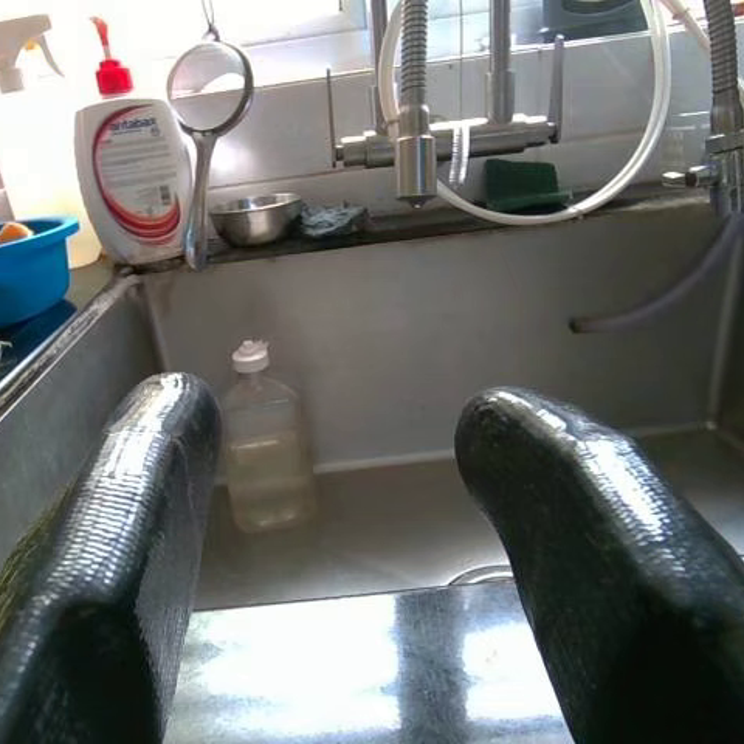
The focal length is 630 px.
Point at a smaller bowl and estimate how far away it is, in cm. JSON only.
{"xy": [254, 220], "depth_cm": 53.0}
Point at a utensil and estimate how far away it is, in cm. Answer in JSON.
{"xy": [213, 65], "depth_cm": 53.3}
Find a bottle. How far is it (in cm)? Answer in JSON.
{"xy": [267, 461], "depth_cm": 53.6}
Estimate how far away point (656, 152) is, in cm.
54.4
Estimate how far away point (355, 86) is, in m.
0.540
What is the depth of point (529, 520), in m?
0.081
